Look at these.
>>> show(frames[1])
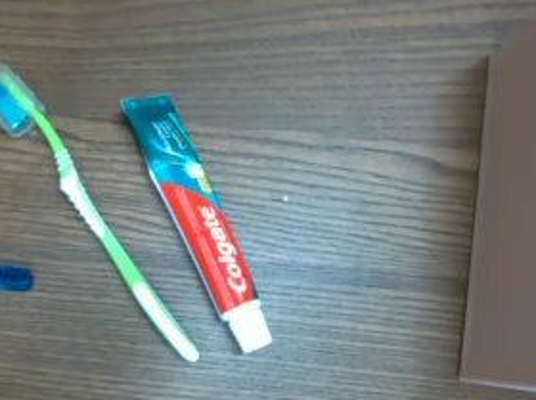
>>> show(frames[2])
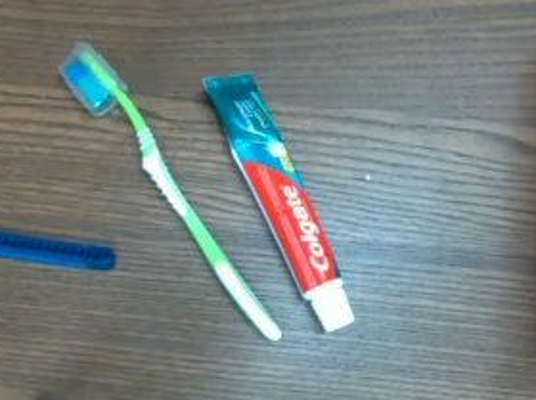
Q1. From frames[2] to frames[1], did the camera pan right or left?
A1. Right.

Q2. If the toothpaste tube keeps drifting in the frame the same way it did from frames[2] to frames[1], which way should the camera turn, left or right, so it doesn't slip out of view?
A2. Left.

